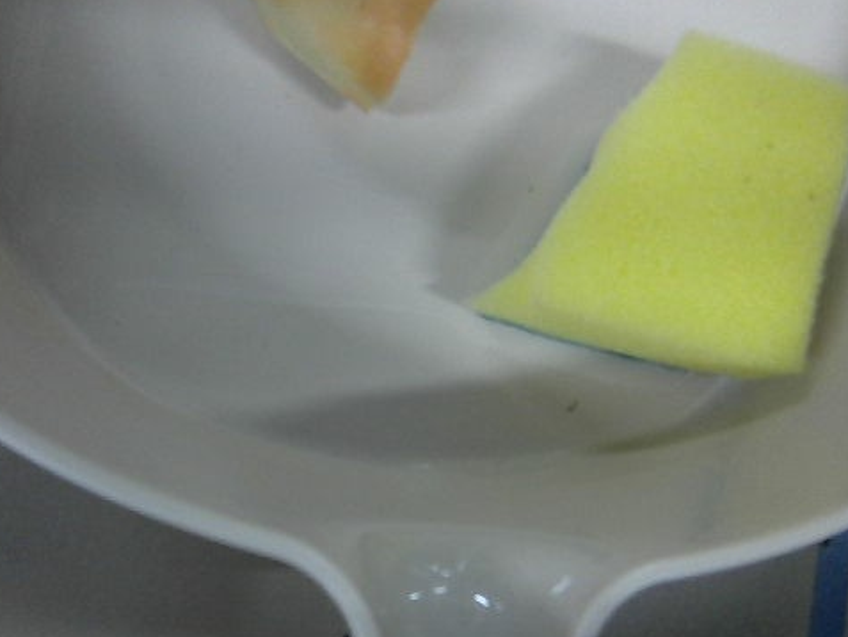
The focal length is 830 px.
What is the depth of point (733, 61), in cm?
17.3
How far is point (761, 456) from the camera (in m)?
0.171
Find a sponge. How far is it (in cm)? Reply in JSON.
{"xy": [681, 258], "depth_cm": 16.9}
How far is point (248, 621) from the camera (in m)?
0.191
